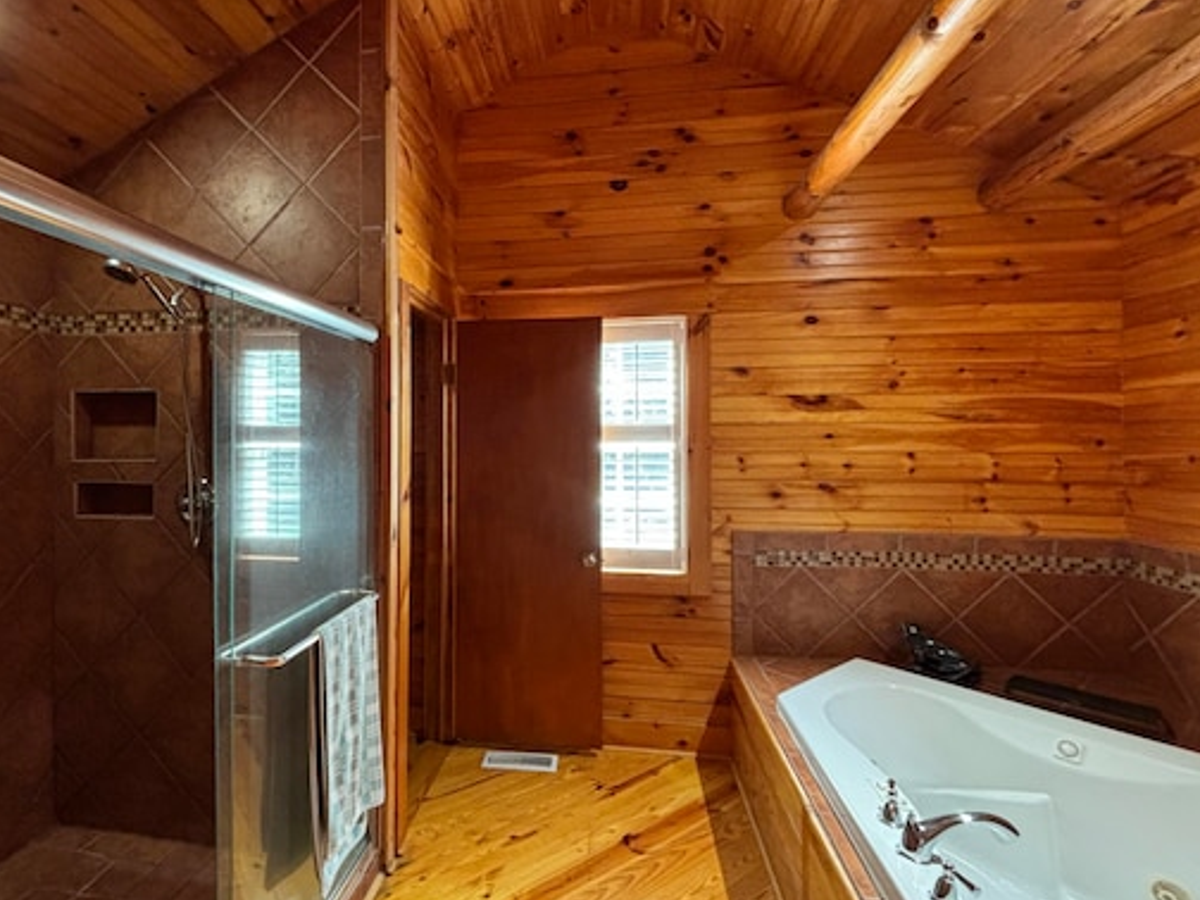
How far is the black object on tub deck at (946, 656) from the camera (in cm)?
240.2
